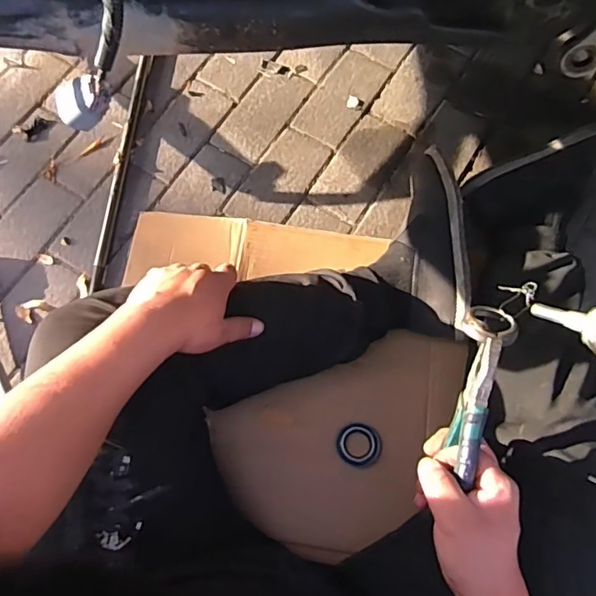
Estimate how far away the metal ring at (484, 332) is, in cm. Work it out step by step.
Opposite edges: (462, 321), (517, 334)
True span across the view ≈ 5.4 cm
Span in the image = √((517 − 462)² + (334 − 321)²) = 57 px
Focal length ≈ 520 px
Distance = focal length × true span ÷ span in the image = 520 × 5.4 ÷ 57 = 49.3 cm
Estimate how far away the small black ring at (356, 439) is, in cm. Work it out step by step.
Opposite edges: (335, 445), (382, 445)
True span across the view ≈ 6.4 cm
Span in the image = 382 − 335 = 47 px
Distance = focal length × true span ÷ span in the image = 520 × 6.4 ÷ 47 = 70.8 cm
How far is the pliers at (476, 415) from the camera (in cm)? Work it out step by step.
Opposite edges: (491, 338), (461, 486)
True span across the view ≈ 14.2 cm
Span in the image = √((491 − 461)² + (486 − 338)²) = 151 px
Distance = focal length × true span ÷ span in the image = 520 × 14.2 ÷ 151 = 48.9 cm
